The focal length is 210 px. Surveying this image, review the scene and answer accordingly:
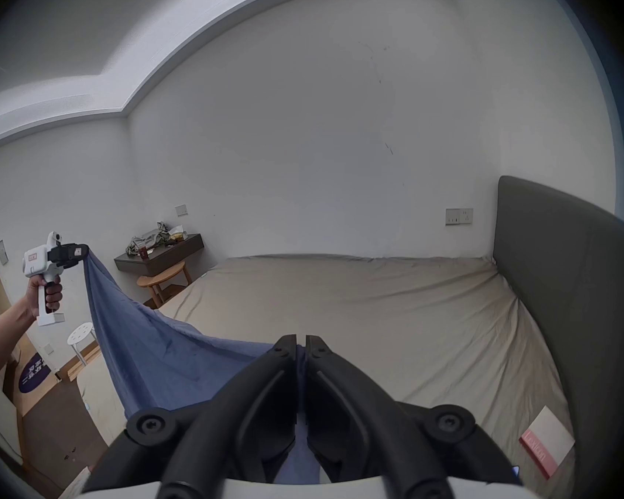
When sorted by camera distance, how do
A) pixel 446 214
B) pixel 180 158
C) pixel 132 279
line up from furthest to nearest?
pixel 132 279 → pixel 180 158 → pixel 446 214

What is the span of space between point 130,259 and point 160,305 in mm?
588

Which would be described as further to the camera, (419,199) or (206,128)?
(206,128)

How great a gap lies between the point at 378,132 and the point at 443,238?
0.706 meters

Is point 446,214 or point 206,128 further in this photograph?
point 206,128

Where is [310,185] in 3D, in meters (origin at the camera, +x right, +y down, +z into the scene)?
(-0.007, -0.390, 1.248)

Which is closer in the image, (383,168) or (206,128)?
(383,168)

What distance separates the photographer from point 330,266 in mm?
1283

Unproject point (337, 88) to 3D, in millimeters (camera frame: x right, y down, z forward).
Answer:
(157, -902, 952)

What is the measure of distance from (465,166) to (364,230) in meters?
0.709

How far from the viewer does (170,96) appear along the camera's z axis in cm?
125.1

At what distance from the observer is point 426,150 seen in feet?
3.095

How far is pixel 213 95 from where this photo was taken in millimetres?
1162

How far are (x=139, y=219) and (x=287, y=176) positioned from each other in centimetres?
192.3

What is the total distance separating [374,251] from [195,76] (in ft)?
6.310

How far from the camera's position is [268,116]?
1137 mm

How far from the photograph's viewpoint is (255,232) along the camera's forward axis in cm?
152.2

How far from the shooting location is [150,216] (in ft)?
6.334

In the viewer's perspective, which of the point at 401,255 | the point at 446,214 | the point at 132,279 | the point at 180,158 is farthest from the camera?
the point at 132,279

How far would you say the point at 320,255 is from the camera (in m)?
1.401

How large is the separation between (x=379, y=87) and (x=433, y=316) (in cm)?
115.1

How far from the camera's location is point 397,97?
34.51 inches

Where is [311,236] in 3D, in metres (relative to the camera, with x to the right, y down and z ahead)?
(-0.003, -0.084, 1.385)
